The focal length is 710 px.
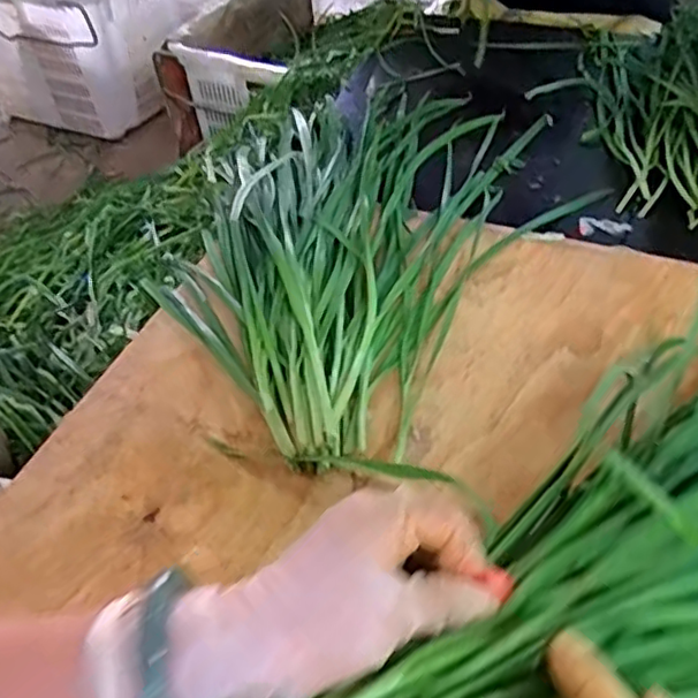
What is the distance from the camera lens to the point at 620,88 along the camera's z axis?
0.887 metres

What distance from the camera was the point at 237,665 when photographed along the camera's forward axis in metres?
0.244

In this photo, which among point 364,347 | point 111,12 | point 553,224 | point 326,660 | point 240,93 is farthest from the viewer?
point 111,12

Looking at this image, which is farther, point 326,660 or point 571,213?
point 571,213

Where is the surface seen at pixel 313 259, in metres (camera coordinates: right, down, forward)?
(-0.027, -0.070, 0.551)

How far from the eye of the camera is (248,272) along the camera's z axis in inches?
23.58

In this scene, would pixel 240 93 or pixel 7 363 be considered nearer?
pixel 7 363

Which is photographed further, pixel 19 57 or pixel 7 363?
pixel 19 57

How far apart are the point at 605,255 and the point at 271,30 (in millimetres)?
1309

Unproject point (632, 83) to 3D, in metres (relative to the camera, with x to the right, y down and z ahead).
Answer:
(0.359, -0.336, 0.893)

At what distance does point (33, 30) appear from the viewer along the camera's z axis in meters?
1.762

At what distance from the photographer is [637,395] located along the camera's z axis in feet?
1.401

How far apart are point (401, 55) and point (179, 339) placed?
2.351 ft

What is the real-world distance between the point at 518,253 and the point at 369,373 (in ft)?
0.668

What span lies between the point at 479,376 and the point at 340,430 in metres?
0.124

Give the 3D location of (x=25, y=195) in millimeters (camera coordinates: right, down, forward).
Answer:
(-736, -350, 1608)

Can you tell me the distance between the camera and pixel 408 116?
829 millimetres

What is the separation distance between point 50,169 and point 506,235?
1476 millimetres

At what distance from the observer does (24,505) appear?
46.1 centimetres

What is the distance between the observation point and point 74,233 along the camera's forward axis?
114.0cm

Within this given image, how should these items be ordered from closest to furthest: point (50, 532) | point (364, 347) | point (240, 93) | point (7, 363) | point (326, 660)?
point (326, 660), point (50, 532), point (364, 347), point (7, 363), point (240, 93)

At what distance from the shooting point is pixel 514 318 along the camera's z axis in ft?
1.864

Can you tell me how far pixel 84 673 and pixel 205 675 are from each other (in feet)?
0.133
